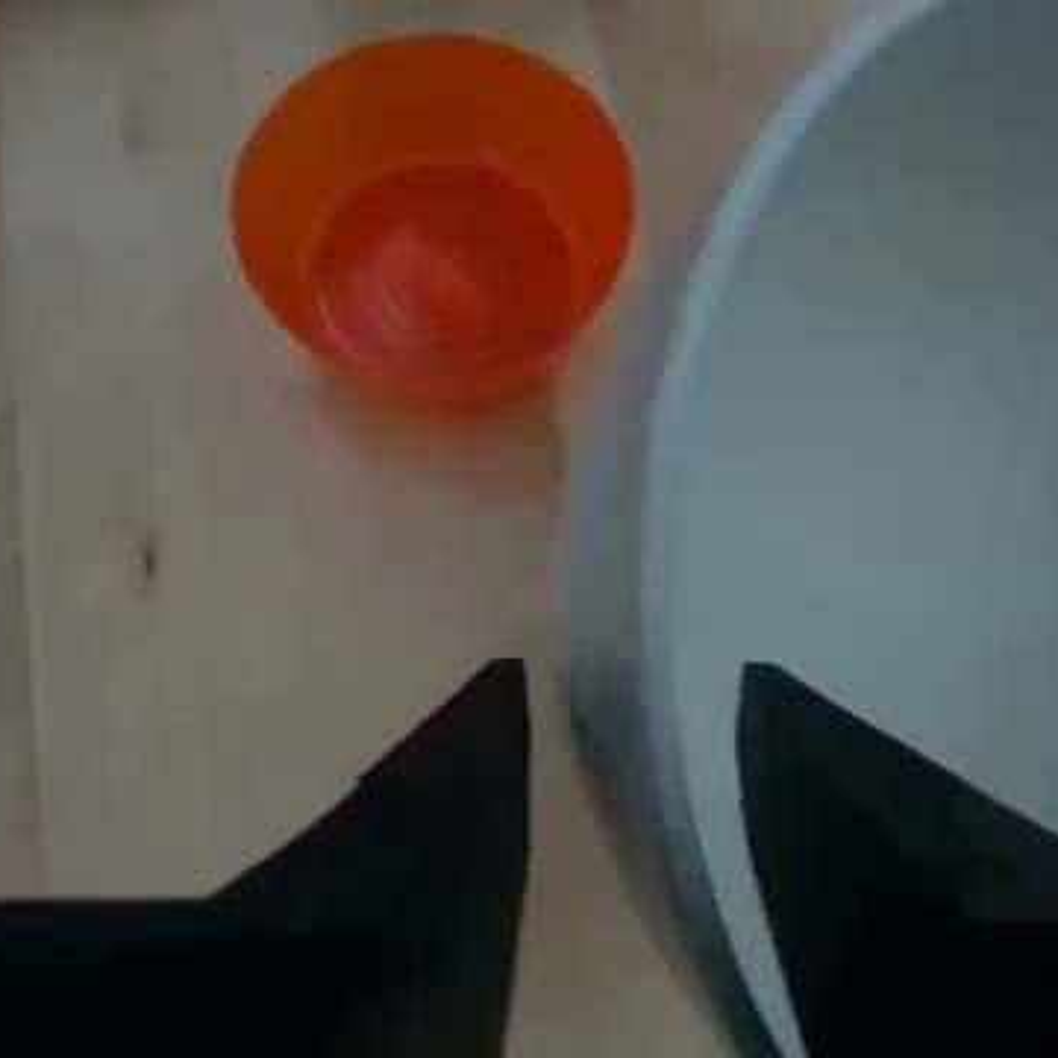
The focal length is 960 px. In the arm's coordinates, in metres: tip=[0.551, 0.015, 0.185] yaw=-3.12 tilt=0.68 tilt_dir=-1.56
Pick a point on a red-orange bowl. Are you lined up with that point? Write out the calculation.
Red-orange bowl: at (436, 216)
Spot straight below the gripper: (559, 794)
Error right in the picture: about -0.043 m
Error up in the picture: about 0.191 m
Picture right, in the arm's axes = (cos(yaw), sin(yaw)) = (cos(-3.12), sin(-3.12)) = (-1.000, -0.022)
Picture up, in the arm's axes = (-sin(yaw), cos(yaw)) = (0.022, -1.000)
Move = error right * picture right + error up * picture up = -0.043 * (-1.000, -0.022) + 0.191 * (0.022, -1.000) = (0.047, -0.190) m
Target = tip + move = (0.551, 0.015) + (0.047, -0.190) = (0.598, -0.175) m
Length of the move = sqrt(0.047^2 + (-0.190)^2) = 0.196 m
Lined up (within 0.02 m)? 0.196 >= 0.02, so no
